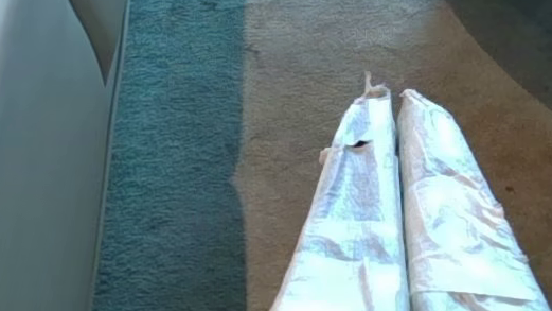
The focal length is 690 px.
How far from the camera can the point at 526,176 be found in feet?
2.802

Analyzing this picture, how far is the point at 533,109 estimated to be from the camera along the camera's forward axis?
0.903 meters

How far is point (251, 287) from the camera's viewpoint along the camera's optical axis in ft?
2.645

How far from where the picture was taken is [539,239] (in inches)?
31.89

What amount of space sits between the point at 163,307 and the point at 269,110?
292 millimetres

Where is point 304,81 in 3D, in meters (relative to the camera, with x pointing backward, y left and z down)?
(-0.952, -0.040, -0.101)

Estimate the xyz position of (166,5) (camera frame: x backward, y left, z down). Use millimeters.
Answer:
(-1039, 162, -222)

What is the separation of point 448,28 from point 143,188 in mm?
485

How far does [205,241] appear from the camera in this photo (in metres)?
0.840

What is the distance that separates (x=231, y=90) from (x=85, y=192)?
1.269 feet

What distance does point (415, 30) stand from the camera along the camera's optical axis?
986 millimetres

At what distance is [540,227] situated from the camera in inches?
32.18

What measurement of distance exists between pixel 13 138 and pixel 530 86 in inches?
27.66

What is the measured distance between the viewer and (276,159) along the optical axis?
891 millimetres

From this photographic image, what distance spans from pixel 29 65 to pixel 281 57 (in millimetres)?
523

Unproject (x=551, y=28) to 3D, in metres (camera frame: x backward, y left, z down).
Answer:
(-0.972, -0.400, -0.184)

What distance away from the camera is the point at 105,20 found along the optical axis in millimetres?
696

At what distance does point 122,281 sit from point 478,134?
0.478 m
